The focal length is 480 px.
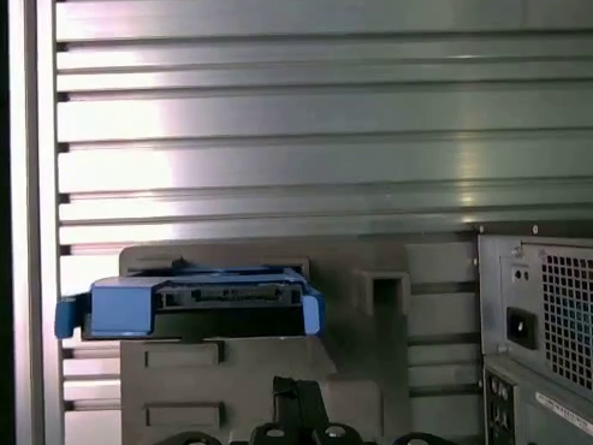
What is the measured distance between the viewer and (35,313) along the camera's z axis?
0.36m

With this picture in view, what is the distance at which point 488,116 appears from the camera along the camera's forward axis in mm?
384

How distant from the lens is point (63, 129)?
0.36 meters

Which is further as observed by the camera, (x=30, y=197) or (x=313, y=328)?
(x=30, y=197)

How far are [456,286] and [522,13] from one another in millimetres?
226

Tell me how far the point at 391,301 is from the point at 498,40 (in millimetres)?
226

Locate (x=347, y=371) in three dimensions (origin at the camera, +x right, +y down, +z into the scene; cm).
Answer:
(3.8, 11.3, 36.6)

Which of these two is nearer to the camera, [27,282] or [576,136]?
[27,282]

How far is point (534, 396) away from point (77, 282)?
325 millimetres

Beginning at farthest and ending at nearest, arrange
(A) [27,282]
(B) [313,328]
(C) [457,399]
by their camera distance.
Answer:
(C) [457,399] > (A) [27,282] > (B) [313,328]

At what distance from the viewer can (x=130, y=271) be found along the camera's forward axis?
0.34m

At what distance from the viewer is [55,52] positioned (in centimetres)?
35.7

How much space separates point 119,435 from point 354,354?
19.0 cm

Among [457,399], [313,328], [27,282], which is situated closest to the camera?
[313,328]

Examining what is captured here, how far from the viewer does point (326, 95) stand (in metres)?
0.37

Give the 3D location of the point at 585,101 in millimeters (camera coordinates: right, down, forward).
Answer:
(232, -97, 391)

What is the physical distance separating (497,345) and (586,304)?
0.331 feet

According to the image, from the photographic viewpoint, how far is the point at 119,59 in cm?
36.2

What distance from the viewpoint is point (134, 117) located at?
36.2 centimetres

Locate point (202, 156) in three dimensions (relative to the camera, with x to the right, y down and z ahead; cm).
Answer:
(-7.3, -5.1, 36.5)

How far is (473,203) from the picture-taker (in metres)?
0.38

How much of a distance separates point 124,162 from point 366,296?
207 mm
